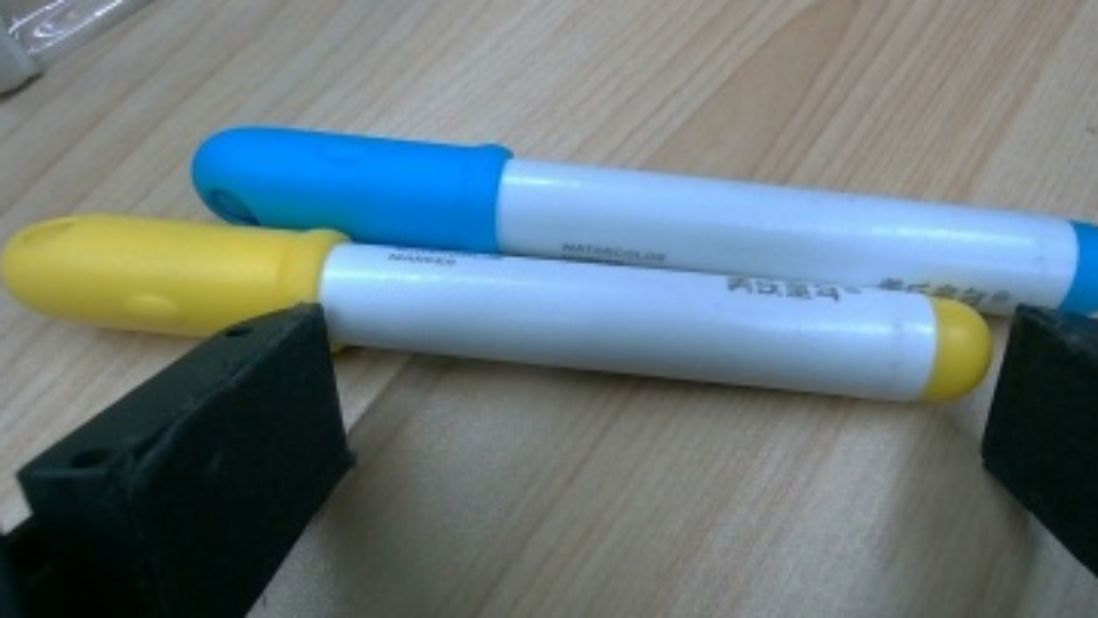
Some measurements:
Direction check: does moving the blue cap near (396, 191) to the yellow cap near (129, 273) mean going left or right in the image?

left

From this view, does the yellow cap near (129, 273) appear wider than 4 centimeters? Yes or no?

No

